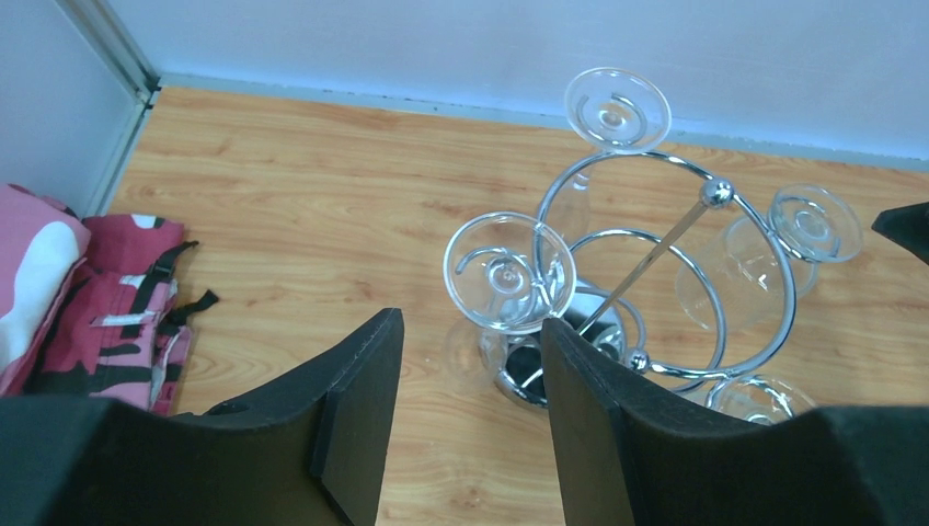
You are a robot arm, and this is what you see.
State the lateral offset of the pink patterned cloth at 43,241 with respect to the gripper tips. Something like 36.2 centimetres to the left.
For this image, determine the depth of the pink patterned cloth at 43,241. That's 39.0 centimetres.
